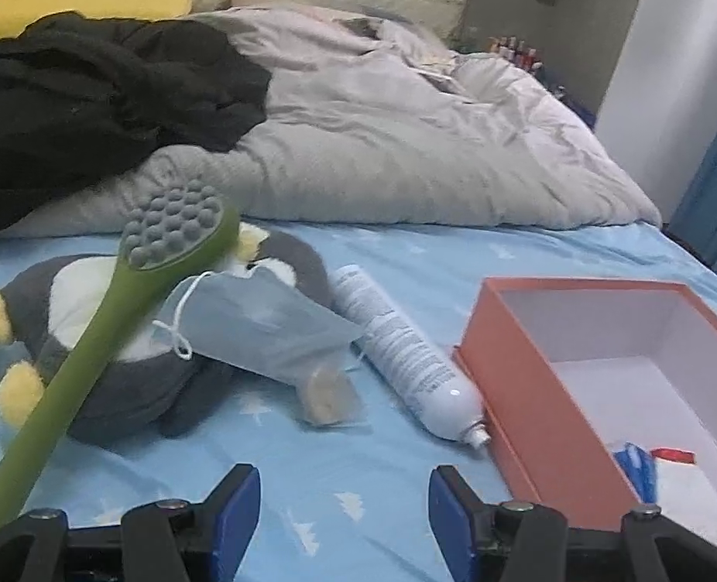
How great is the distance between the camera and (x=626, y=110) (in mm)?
1940

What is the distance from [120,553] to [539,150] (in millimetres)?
1133

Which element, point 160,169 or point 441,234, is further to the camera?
point 441,234

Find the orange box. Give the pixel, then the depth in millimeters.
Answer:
(525, 415), 469 millimeters

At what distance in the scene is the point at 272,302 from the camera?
0.465 m

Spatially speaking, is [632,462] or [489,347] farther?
[489,347]

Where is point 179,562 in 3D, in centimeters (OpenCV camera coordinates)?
(-2.7, 4.0, 7.7)

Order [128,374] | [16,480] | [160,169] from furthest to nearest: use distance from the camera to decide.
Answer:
[160,169] → [128,374] → [16,480]

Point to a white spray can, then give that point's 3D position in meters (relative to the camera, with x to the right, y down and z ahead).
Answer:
[401, 353], at (0.040, 0.058, 0.540)

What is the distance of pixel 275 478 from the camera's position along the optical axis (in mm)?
446

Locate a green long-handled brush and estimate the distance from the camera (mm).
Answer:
(76,368), 377 mm

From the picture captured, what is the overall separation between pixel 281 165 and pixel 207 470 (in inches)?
16.03

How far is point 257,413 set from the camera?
49.5 centimetres

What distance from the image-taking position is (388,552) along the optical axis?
40.8cm

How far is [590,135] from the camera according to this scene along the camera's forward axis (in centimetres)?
127.2

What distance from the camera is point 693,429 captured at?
594 millimetres

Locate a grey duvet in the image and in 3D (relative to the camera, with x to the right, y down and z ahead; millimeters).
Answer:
(409, 136), at (72, -222, 810)

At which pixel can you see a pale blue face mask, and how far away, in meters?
(262,322), 0.468 meters

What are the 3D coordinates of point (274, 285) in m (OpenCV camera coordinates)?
(-0.067, -0.005, 0.460)

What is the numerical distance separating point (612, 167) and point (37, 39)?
43.73 inches

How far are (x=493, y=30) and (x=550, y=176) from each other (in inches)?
53.90

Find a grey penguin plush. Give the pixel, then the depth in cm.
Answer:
(130, 361), 41.1 cm

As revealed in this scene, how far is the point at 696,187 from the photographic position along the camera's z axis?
2261 millimetres
